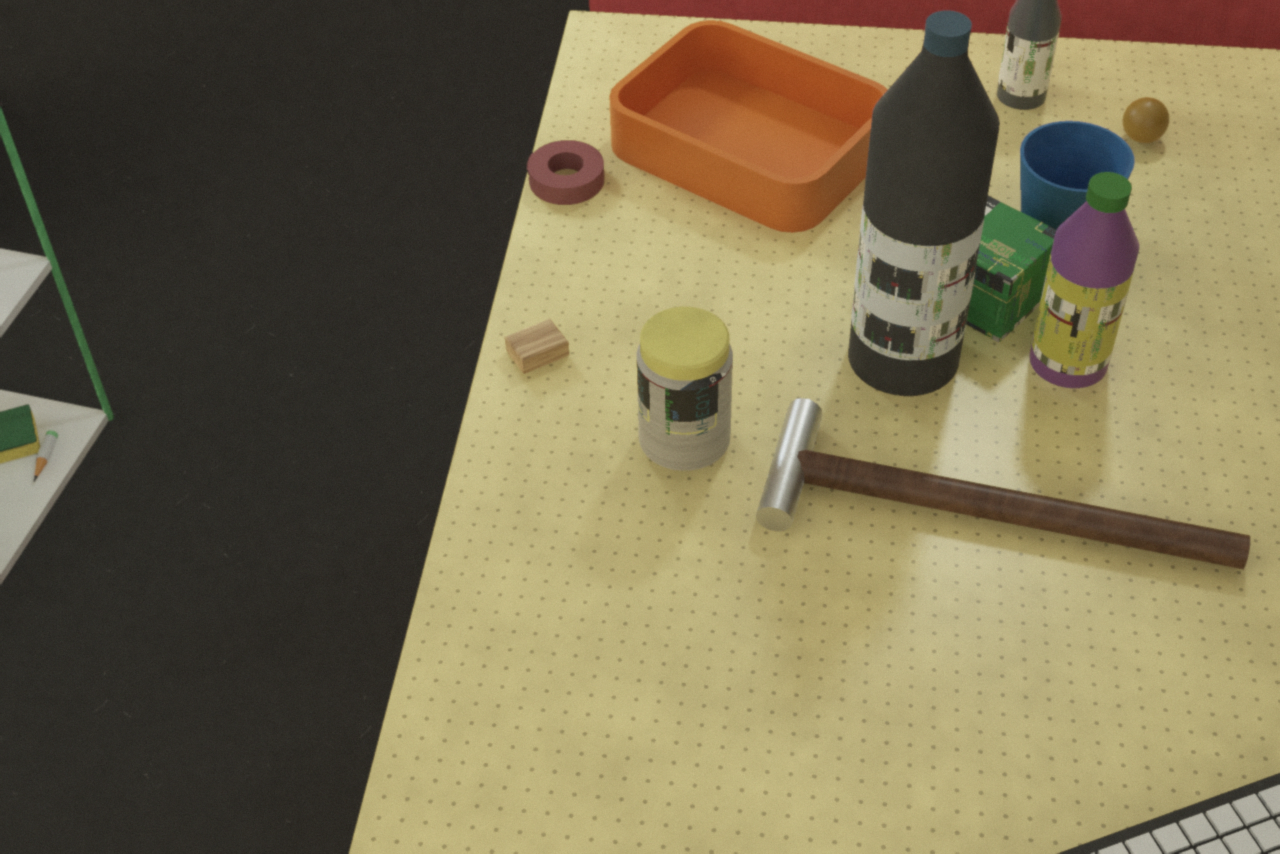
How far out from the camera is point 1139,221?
1451 mm

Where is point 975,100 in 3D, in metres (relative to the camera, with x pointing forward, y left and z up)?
(1.141, -0.226, 0.220)

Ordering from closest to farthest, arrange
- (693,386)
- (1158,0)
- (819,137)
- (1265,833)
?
(1265,833), (693,386), (819,137), (1158,0)

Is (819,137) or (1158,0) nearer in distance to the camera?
(819,137)

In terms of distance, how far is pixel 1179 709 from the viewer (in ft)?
3.681

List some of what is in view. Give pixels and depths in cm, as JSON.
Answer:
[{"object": "block", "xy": [537, 346], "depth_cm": 133.7}, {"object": "bottle", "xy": [922, 216], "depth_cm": 118.4}]

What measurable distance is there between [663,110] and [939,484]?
1.683 ft

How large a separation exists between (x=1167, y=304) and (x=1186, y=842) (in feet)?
1.648

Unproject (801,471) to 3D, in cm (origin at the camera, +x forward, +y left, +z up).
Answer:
(124.0, -11.8, -3.3)

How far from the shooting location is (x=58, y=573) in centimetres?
223.9

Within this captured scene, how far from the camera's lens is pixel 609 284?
1.410 metres

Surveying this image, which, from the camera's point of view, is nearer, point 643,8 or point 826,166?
point 826,166

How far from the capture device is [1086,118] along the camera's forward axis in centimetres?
154.8

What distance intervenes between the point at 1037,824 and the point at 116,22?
255.4 cm

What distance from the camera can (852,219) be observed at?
57.46 inches

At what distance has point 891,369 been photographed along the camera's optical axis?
4.265ft

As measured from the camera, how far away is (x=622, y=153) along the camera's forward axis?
1512 mm

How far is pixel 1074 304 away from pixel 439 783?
0.578m
